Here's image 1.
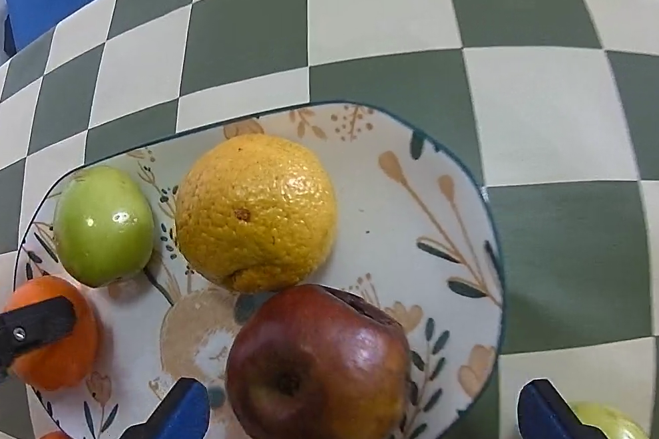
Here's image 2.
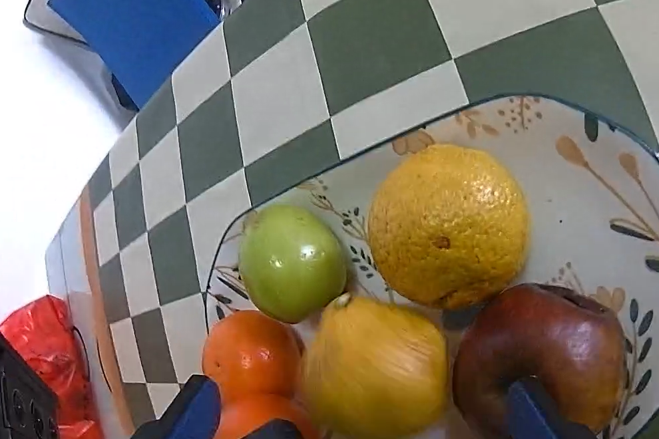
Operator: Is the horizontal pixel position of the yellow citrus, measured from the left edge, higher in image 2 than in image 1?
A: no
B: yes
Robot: B
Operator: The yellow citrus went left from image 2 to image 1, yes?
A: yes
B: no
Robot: A
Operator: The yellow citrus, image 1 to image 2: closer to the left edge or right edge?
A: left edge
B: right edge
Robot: B
